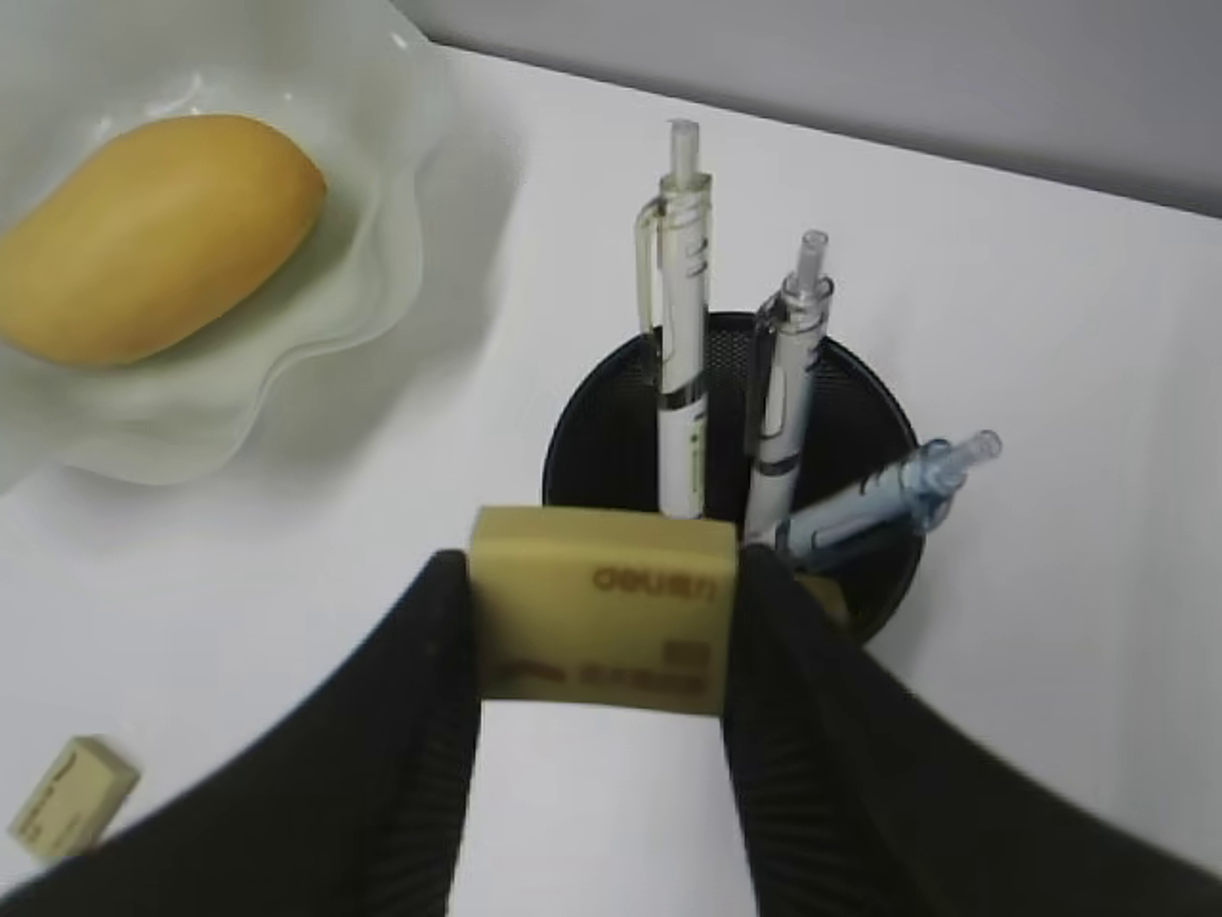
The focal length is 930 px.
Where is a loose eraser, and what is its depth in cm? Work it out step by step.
Location: (71, 797)
Endpoints: (42, 781), (106, 826)
Apparent size = sqrt((106 - 42)^2 + (826 - 781)^2) = 78 px
Actual size: about 2.4 cm
Depth = focal length * actual size / apparent size = 930 * 2.4 / 78 = 28.6 cm
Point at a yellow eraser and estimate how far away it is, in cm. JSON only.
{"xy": [600, 614], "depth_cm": 10.7}
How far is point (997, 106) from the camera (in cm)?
30.0
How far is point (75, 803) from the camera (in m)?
0.285
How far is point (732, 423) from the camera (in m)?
0.244
